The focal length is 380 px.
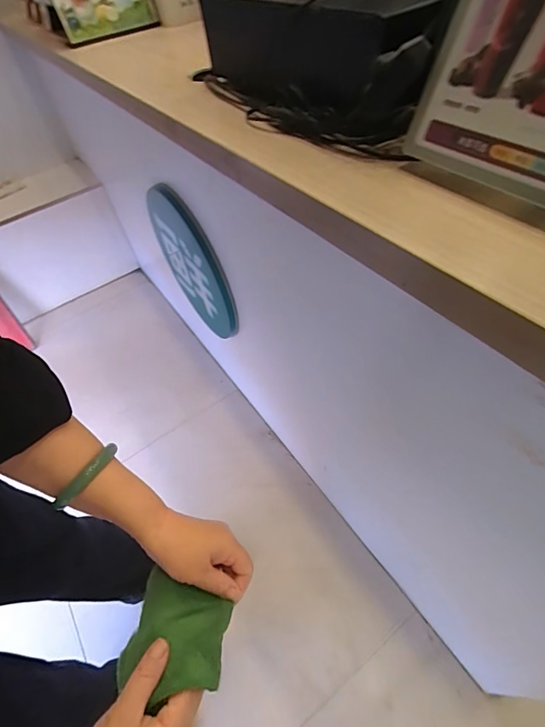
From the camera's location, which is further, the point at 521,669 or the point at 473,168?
the point at 521,669

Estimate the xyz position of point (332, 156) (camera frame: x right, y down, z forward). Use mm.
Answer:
(60, -205, 374)

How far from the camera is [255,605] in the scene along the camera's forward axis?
0.91 metres

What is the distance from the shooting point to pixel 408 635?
802 mm

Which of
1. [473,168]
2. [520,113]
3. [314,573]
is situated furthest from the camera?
[314,573]

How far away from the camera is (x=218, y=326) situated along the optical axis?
96.6 centimetres

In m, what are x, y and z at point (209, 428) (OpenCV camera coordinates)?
(-0.200, 0.205, 1.200)

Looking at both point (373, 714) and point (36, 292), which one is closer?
point (373, 714)

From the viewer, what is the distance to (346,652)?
0.81m

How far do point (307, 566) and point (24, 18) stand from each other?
1670mm

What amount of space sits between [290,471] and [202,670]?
0.77 meters

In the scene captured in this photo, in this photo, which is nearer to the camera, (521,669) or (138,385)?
(521,669)

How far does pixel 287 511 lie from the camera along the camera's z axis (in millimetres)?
1038

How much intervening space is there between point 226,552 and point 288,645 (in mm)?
653

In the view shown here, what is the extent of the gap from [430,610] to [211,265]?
0.89 metres

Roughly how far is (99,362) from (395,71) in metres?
1.31

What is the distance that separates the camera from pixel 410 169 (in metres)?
0.34

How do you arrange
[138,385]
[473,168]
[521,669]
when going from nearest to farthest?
[473,168] < [521,669] < [138,385]

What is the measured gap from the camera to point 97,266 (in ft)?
5.02

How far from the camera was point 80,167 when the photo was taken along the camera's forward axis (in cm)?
151.1

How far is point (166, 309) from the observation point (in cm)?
149.8

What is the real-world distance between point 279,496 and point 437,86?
960mm

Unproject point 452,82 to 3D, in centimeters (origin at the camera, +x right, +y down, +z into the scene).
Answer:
(13.7, -21.4, 28.8)
